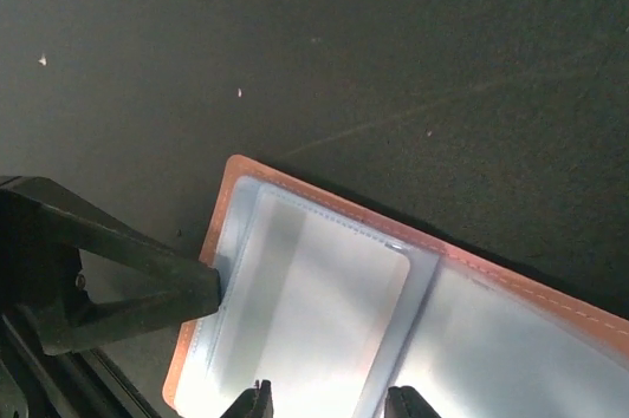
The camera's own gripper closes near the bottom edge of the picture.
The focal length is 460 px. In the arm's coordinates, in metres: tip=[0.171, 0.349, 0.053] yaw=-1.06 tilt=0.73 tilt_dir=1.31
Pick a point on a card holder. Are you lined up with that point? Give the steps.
Card holder: at (348, 305)
Going straight down, the gripper lands at: (402, 375)
Offset right in the image ~ -0.016 m
Offset up in the image ~ 0.019 m
Image right, in the arm's axes = (cos(yaw), sin(yaw)) = (cos(-1.06), sin(-1.06)) = (0.489, -0.872)
Image up, in the arm's axes = (-sin(yaw), cos(yaw)) = (0.872, 0.489)
Move = offset right * image right + offset up * image up = -0.016 * (0.489, -0.872) + 0.019 * (0.872, 0.489) = (0.009, 0.023) m
Target = tip + move = (0.171, 0.349) + (0.009, 0.023) = (0.180, 0.372) m
Distance to move = sqrt(0.009**2 + 0.023**2) = 0.025 m
Lined up (within 0.02 m)? 0.025 >= 0.02, so no
